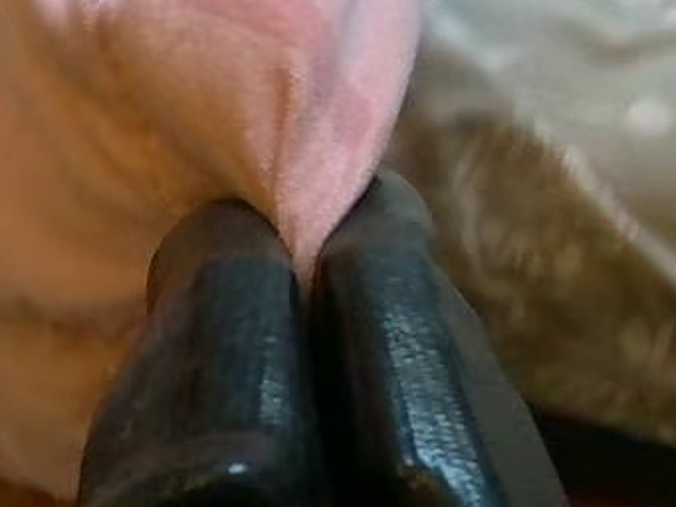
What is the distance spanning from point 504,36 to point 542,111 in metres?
0.048

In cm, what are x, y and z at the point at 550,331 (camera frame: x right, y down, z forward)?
(11.3, 4.3, 43.9)

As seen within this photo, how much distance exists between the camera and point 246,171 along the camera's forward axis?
7.6 cm

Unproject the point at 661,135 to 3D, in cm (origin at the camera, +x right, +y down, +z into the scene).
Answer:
(16.7, -6.1, 43.3)

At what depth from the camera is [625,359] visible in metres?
0.452

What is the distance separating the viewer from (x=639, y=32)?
0.457m

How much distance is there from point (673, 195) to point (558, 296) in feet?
0.252

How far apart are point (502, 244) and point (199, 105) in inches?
13.60

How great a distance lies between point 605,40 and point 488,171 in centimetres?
11.0

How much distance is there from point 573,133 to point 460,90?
6.3cm

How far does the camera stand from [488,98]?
0.420 meters

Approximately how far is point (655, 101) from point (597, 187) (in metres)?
0.063

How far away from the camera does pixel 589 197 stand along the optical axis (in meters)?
0.417

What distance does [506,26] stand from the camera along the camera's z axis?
0.440m

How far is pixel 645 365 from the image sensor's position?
1.487 feet

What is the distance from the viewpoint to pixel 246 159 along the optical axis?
76 mm

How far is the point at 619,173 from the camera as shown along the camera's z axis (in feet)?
1.386

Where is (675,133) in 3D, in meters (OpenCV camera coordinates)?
(0.174, -0.062, 0.434)
